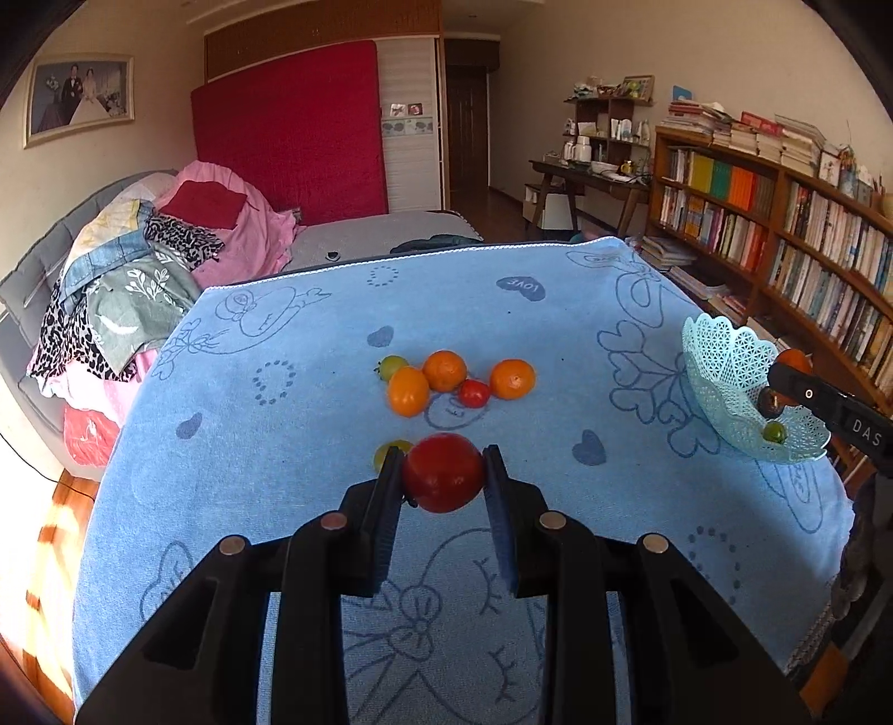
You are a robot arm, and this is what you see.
Please say whether the blue towel @ <258, 414> appears left or right of the green tomato @ <392, 363> in the photo. Left.
Does the orange @ <445, 371> measure narrower than 0.06 m? Yes.
Determine if the blue towel @ <258, 414> sits right or left of the orange @ <445, 371> in the picture. Left.
If the small red tomato @ <473, 394> stays put, which way does the blue towel @ <258, 414> go to reach it, right or left? Right.
